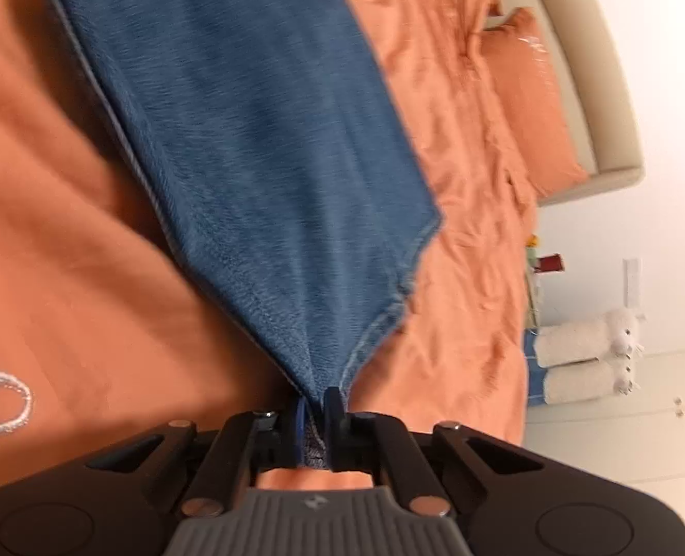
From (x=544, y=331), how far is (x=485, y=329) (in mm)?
1395

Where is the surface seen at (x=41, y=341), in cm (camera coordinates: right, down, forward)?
(-9.8, 1.9, 9.8)

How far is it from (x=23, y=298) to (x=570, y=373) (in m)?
2.092

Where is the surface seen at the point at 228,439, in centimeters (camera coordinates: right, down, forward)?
(-2.5, 3.6, 7.8)

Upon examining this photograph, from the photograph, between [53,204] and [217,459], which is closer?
[217,459]

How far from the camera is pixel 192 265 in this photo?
0.138 meters

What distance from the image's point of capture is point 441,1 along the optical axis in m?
0.802

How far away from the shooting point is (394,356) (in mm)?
266

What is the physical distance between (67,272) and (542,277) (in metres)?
2.081

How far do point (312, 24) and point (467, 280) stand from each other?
13.95 inches

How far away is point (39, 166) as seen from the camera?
10.1 cm

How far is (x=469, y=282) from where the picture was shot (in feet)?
1.617

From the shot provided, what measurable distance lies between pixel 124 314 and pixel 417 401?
243 millimetres

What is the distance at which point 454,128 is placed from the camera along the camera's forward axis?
59.5 centimetres

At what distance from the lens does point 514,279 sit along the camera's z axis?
702 millimetres

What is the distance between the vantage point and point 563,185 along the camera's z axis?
4.193 ft

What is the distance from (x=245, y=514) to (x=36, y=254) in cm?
11.0

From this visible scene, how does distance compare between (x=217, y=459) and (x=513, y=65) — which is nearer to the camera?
(x=217, y=459)

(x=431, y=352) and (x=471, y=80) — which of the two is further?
(x=471, y=80)

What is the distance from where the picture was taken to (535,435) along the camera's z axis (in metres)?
1.932

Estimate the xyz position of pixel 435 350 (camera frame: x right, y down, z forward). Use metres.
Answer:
(0.082, 0.063, 0.331)

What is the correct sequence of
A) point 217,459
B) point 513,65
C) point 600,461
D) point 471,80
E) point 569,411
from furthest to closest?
point 569,411
point 600,461
point 513,65
point 471,80
point 217,459

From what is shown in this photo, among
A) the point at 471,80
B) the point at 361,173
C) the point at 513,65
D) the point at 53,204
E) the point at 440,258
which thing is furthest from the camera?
the point at 513,65
